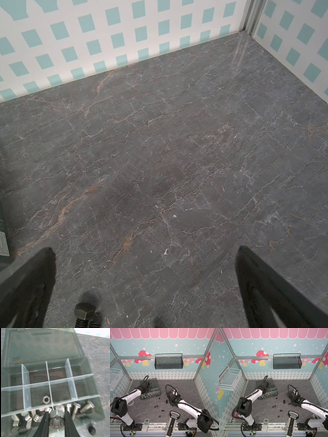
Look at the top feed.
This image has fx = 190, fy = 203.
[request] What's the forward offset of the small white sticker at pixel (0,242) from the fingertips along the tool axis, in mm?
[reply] Roughly 116mm.
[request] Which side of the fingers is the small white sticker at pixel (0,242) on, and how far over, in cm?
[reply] Left by 19.5cm.
